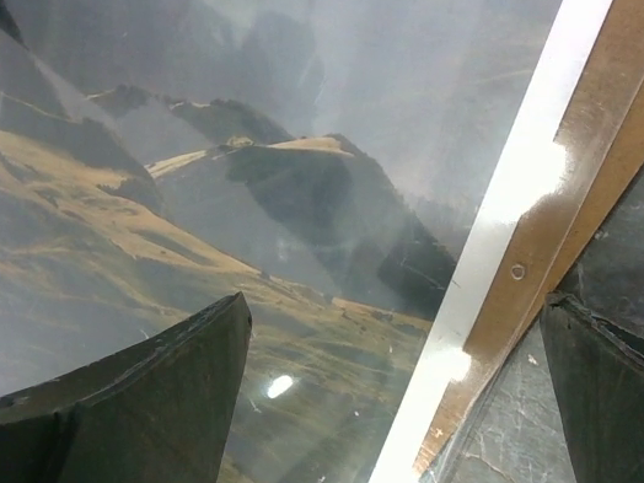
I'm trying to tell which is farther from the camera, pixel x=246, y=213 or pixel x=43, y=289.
pixel x=43, y=289
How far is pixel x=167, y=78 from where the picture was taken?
228 mm
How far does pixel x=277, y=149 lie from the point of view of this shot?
197 mm
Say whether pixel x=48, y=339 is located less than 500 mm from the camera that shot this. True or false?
true
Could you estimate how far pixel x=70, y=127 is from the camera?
274 mm
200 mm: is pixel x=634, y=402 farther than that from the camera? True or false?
false
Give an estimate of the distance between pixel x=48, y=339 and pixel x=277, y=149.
200 mm
